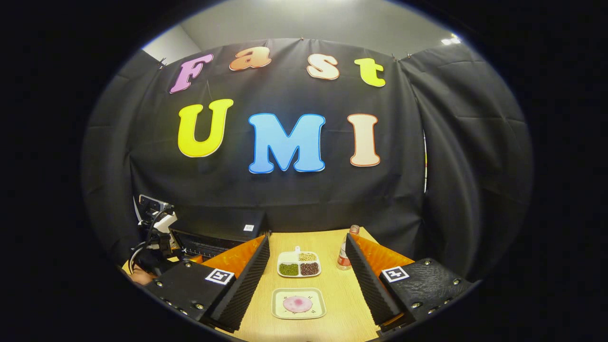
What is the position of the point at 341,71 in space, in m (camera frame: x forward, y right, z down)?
(0.638, 0.201, -0.649)

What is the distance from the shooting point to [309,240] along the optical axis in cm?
66.2

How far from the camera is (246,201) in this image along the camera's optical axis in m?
0.663

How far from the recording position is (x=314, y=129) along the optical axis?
2.139 feet

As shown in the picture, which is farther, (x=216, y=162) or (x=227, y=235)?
(x=216, y=162)

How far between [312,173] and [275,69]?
2.080 feet

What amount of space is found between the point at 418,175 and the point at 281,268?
896mm

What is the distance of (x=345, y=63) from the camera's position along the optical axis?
638 mm

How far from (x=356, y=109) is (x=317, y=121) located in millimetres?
232

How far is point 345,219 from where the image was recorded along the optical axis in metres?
0.748

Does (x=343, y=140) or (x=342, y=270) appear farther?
(x=343, y=140)

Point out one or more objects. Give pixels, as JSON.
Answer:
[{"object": "food plate", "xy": [298, 303]}]

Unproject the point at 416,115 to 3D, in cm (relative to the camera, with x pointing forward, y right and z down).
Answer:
(69.2, 69.3, -41.5)

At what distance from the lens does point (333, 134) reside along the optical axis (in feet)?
2.205

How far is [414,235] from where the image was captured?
2.474ft

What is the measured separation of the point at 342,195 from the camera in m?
0.723

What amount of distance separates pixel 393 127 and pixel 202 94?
104.4cm
